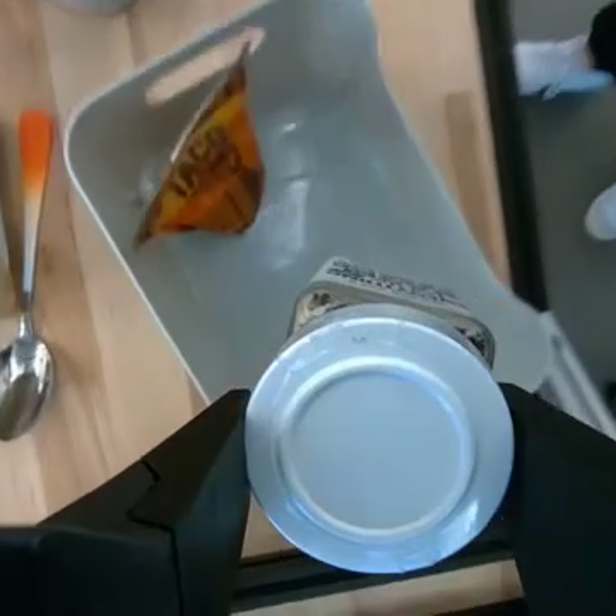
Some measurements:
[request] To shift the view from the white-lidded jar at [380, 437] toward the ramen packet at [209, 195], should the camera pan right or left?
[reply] left
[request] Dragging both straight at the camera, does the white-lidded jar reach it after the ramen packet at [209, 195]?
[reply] no
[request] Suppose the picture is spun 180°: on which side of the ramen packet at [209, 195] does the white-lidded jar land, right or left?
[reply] left
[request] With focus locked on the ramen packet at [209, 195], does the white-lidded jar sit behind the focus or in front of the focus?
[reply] in front of the focus
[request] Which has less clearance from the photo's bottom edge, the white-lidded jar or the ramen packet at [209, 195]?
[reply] the white-lidded jar
